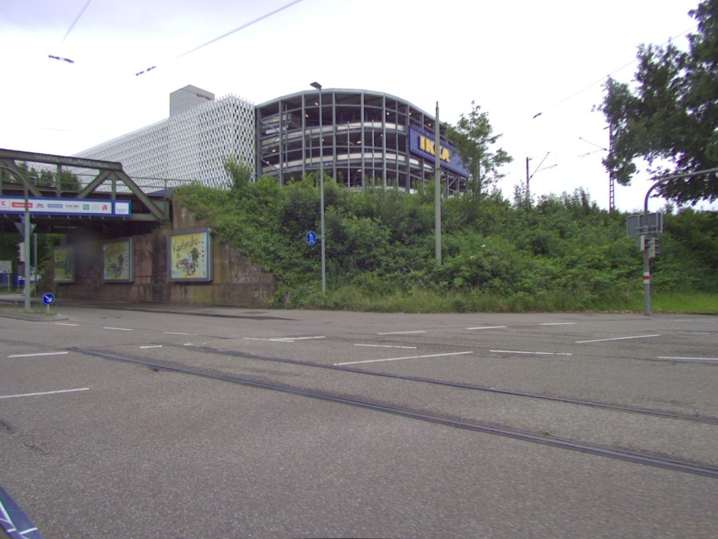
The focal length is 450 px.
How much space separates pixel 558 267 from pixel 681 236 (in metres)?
21.2

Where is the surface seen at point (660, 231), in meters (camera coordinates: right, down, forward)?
(12.07, -1.47, 18.24)

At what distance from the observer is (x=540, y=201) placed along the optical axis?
32308mm

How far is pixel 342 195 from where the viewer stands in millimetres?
25894

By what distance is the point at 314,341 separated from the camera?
10799mm

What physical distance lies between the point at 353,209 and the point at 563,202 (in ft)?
58.2

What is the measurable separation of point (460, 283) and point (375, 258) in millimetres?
4665

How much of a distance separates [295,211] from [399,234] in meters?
5.72

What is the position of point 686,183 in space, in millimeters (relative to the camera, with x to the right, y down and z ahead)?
(23382, -6019, 32630)

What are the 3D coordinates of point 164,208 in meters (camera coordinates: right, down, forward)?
(-12.29, -3.74, 27.95)

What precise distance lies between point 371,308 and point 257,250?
733 cm

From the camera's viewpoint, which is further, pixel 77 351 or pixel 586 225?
pixel 586 225

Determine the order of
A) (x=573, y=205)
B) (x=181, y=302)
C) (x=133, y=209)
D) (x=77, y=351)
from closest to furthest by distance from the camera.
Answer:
(x=77, y=351)
(x=181, y=302)
(x=133, y=209)
(x=573, y=205)

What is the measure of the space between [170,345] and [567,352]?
8.63 meters

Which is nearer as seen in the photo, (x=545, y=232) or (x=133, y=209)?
(x=545, y=232)

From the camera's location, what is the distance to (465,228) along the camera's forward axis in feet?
90.1

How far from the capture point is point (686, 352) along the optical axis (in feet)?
27.6

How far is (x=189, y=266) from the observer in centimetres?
2482

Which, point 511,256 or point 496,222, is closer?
point 511,256

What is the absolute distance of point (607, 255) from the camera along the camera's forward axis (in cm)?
2368

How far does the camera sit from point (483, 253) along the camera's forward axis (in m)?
20.2

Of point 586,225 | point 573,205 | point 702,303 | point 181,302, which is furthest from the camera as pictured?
point 573,205

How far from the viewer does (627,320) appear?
16231mm
